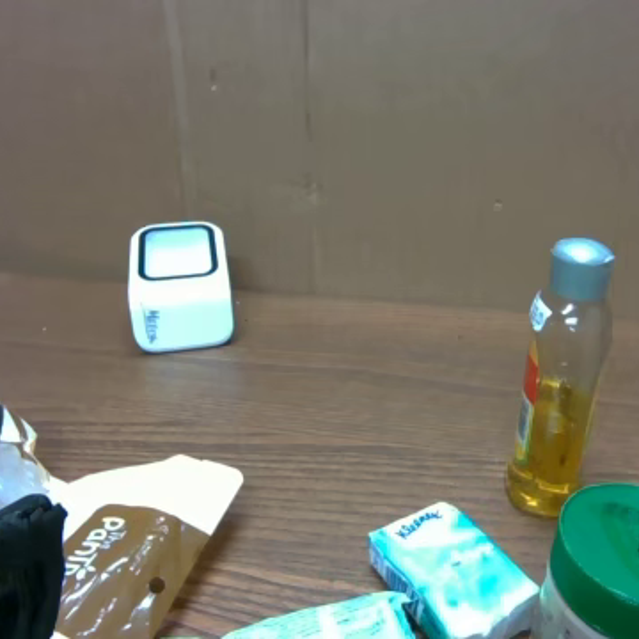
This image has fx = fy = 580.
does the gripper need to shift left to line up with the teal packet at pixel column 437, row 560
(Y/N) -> N
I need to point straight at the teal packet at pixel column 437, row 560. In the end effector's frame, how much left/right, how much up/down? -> 3 cm to the right and 16 cm down
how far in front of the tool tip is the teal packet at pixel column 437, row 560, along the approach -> 14 cm
